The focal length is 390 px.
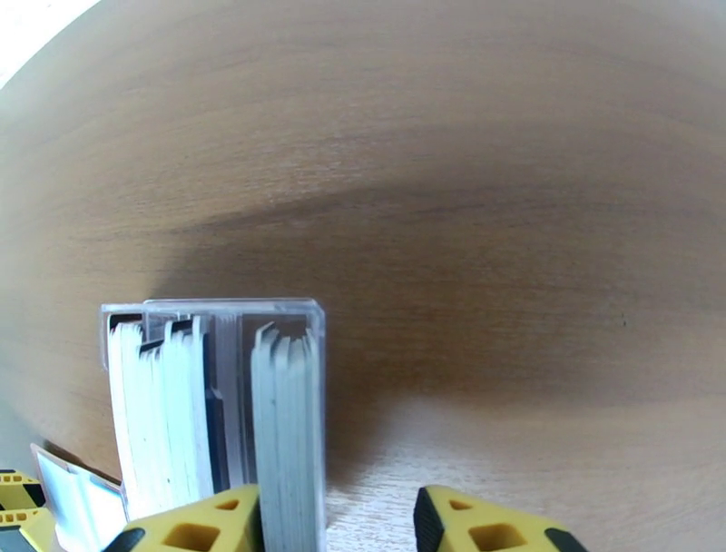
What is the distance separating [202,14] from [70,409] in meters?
0.270

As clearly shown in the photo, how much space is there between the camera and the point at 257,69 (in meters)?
0.161

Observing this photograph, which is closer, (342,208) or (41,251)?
(342,208)

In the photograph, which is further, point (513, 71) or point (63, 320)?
point (63, 320)

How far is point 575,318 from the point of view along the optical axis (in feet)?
0.428

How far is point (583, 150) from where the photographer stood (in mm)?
129

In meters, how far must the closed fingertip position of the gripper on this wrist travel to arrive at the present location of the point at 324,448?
0.064

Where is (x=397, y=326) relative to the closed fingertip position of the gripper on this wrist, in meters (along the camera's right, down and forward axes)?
(0.013, -0.039, 0.055)

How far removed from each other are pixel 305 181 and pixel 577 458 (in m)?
0.163

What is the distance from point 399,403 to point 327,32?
17.6 cm

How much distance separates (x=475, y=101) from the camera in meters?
0.139

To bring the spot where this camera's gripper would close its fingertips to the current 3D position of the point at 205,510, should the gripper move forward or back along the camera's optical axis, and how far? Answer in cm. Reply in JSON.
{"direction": "back", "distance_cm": 2.1}

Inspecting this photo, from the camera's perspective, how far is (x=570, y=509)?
0.127m

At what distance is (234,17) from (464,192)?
0.169 m

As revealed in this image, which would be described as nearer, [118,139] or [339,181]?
[339,181]

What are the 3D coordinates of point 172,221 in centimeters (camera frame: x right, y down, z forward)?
(-9.0, -3.9, 16.8)

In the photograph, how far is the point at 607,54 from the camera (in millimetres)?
123

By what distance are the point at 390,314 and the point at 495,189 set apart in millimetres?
64

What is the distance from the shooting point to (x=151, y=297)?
0.560ft

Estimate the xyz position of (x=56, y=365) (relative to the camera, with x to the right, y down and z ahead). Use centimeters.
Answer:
(-20.3, 4.4, 19.2)

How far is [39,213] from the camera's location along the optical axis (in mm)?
199

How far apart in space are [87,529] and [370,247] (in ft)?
0.941

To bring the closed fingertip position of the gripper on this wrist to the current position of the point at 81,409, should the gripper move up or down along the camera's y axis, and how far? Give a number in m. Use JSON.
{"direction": "down", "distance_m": 0.021}

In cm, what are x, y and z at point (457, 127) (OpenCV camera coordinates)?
(4.1, -7.0, 14.1)

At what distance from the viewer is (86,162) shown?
0.187 meters
